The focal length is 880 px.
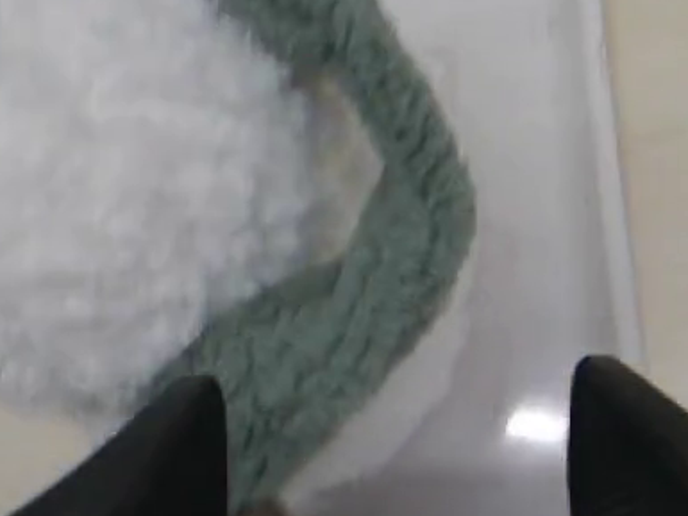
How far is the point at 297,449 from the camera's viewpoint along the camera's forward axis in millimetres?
171

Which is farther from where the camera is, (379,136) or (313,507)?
(313,507)

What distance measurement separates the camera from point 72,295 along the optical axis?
163mm

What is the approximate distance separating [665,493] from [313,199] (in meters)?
0.104

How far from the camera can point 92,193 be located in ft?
0.511

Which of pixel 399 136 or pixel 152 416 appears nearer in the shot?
pixel 152 416

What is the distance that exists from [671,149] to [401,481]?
0.148 m

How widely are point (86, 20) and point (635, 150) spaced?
0.688ft

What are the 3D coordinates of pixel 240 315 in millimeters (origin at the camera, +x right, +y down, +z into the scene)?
(-20, 11, 170)

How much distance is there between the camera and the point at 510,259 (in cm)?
31.2

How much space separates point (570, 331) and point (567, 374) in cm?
1.5

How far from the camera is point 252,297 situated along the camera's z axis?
17.1cm

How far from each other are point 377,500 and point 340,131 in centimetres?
16.3

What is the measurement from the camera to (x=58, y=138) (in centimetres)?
15.5

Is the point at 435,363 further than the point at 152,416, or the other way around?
the point at 435,363

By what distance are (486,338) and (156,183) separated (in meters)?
0.178

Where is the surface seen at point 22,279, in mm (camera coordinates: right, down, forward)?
(-58, 4, 162)

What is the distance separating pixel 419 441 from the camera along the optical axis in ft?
1.009

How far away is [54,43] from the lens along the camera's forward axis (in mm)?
157

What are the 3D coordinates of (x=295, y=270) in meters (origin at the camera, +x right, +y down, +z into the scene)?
(-0.010, 0.002, 0.175)

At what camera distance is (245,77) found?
0.542 ft

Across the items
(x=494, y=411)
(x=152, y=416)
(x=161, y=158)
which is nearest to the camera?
(x=152, y=416)

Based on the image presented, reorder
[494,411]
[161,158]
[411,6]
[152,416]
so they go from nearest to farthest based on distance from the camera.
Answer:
[152,416] < [161,158] < [494,411] < [411,6]
